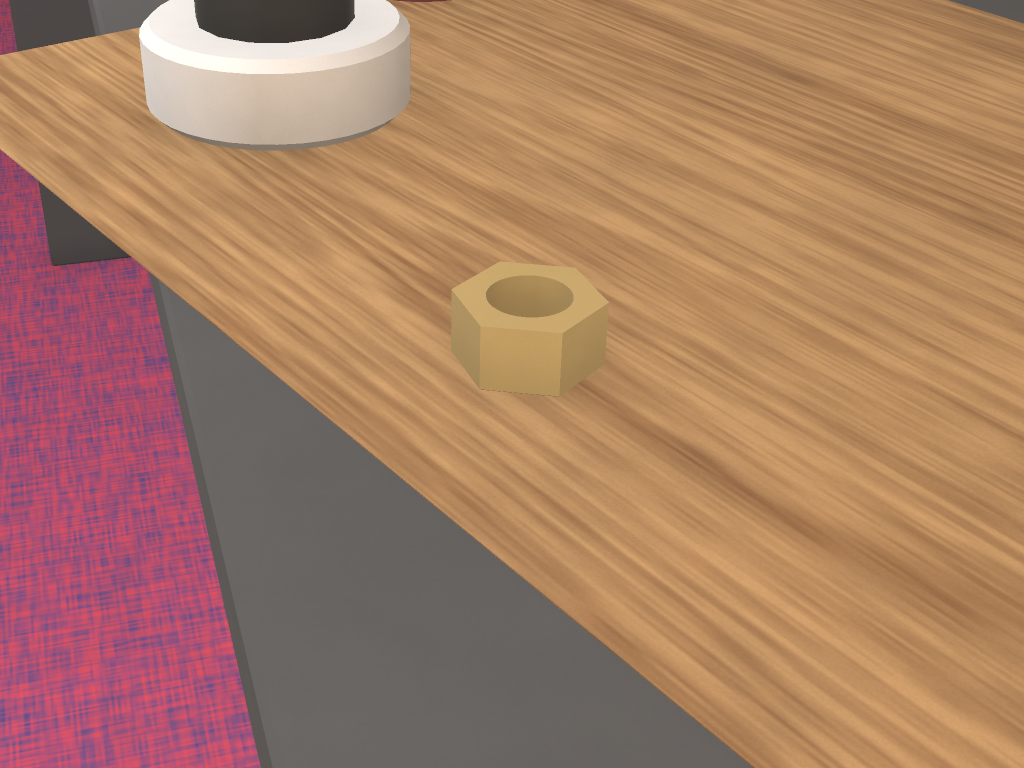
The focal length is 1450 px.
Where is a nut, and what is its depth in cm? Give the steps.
Position in the image: (528, 342)
Endpoints: (451, 322), (606, 335)
Size in the image = √((606 − 451)² + (335 − 322)²) = 156 px
Physical size ≈ 4.3 cm
Distance = focal length × physical size ÷ size in the image = 1450 × 4.3 ÷ 156 = 40.0 cm
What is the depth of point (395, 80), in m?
0.552
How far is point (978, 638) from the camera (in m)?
0.319
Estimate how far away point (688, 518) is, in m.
0.354
